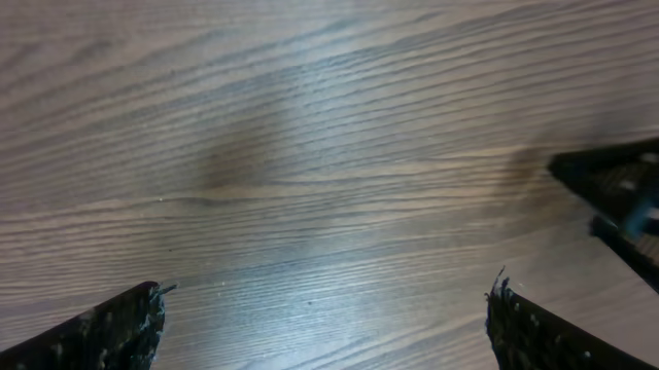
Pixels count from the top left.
distance the surface at <76, 60> to the surface at <166, 252>: 158 mm
distance from camera to the surface at <581, 159>: 247 mm
the surface at <168, 249> z distance from camera: 275 mm
